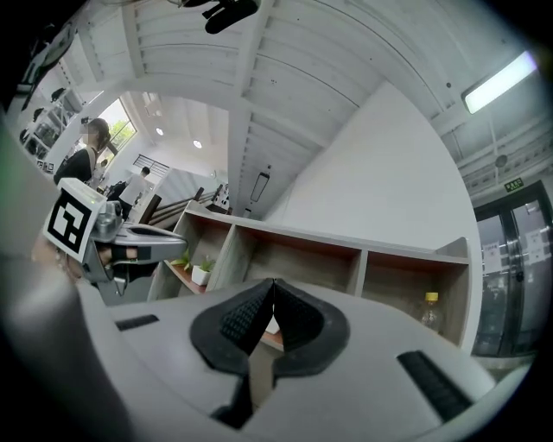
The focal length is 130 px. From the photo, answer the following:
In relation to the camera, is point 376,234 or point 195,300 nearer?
point 195,300

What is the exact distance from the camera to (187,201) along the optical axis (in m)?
3.864

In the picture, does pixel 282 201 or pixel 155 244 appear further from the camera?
pixel 282 201

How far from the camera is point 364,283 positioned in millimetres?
272

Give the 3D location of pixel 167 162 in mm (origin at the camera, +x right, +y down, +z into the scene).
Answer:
(-4434, -2236, 4152)

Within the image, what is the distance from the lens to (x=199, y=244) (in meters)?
0.544

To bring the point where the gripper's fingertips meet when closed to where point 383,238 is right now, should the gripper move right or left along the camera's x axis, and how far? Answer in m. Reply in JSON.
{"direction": "right", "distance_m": 0.449}

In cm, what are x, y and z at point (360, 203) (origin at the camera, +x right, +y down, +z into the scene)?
(47.6, -8.2, 66.4)

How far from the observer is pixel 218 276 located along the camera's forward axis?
301 mm

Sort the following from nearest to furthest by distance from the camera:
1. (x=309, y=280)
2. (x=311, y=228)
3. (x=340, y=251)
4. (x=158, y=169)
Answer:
(x=340, y=251) < (x=309, y=280) < (x=311, y=228) < (x=158, y=169)

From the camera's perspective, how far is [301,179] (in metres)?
1.989

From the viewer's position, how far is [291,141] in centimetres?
173.5

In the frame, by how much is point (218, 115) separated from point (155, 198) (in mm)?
2473

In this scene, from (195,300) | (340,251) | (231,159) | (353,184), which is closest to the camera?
(195,300)

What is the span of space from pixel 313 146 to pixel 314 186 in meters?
0.753

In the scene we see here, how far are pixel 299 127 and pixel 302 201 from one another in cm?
88.3

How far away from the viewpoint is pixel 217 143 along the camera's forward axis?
138.73 inches

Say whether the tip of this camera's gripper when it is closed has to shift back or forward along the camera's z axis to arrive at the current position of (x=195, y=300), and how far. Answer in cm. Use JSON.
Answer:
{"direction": "back", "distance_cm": 4.4}

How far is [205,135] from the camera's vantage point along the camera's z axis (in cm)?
329.1

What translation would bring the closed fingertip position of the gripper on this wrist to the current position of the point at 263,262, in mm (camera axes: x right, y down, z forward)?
(-36, 92, 299)

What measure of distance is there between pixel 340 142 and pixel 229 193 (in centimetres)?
318.6

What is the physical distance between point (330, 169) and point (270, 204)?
8.589 ft

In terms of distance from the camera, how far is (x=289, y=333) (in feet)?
0.272

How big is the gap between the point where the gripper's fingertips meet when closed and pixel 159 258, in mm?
144

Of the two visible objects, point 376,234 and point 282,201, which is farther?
point 282,201

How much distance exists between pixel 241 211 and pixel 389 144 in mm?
4844

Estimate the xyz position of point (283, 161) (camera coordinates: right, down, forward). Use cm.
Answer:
(12.5, -97.8, 214.0)
